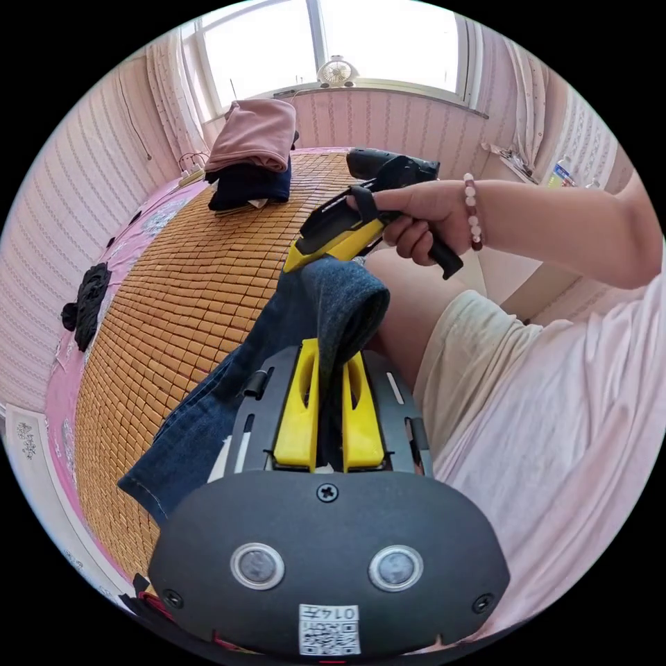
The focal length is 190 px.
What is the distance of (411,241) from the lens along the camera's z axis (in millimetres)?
169

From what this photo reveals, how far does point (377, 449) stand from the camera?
0.063 metres

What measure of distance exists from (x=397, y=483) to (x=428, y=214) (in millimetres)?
205

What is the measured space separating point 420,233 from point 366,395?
6.55 inches

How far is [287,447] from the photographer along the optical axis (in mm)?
62

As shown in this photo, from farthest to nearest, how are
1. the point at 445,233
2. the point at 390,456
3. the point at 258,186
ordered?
the point at 258,186, the point at 445,233, the point at 390,456

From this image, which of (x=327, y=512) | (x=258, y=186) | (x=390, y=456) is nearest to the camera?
(x=327, y=512)

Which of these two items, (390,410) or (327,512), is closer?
(327,512)

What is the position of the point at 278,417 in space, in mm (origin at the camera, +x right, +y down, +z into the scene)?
(-23, 31, 72)

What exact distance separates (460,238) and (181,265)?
2.535 feet

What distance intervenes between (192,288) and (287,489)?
620mm

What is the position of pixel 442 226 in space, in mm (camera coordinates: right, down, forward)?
(108, -115, 162)

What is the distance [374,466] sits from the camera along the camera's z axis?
0.059 m

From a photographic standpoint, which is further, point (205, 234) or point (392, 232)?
point (205, 234)

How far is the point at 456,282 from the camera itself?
30.7 cm

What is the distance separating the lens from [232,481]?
44mm

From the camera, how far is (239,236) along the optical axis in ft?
1.775

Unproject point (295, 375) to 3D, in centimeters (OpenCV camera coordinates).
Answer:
(-2.0, 1.8, 9.3)

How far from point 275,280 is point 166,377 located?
1.197 feet

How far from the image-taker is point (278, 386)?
0.278ft

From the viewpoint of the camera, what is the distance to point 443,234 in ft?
0.548

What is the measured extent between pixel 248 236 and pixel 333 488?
2.210 feet
